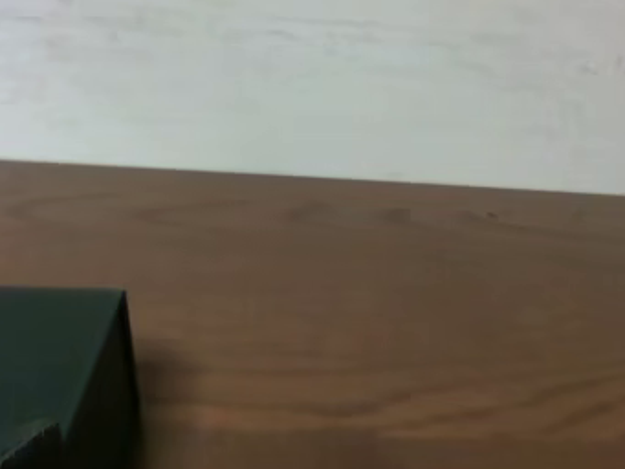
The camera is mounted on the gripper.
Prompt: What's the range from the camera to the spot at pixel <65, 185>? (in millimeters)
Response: 567

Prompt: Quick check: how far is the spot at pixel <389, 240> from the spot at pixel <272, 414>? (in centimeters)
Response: 22.2

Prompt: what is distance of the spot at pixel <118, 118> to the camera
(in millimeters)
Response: 588

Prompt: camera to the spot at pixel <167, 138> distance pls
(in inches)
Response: 23.5

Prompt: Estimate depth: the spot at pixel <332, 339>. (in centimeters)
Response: 39.0

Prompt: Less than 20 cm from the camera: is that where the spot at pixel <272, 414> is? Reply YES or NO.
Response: NO

